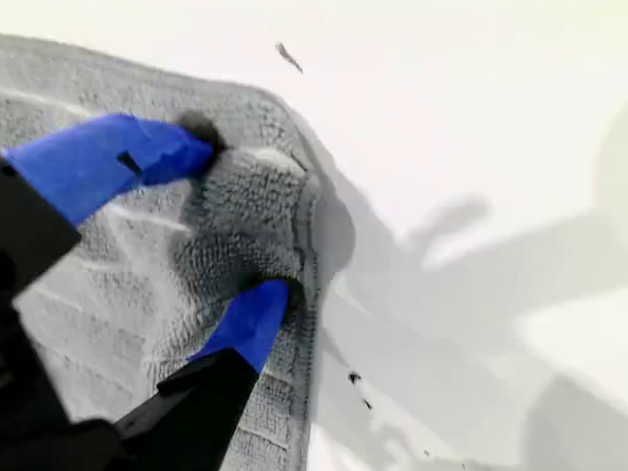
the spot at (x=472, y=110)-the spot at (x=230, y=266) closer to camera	the spot at (x=472, y=110)
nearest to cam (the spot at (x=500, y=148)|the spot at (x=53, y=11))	the spot at (x=500, y=148)
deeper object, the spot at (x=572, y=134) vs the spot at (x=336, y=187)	the spot at (x=336, y=187)
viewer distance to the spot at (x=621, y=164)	4.0 in
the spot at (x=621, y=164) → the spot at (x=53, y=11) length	6.2 in
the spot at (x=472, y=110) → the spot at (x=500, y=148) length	0.4 in
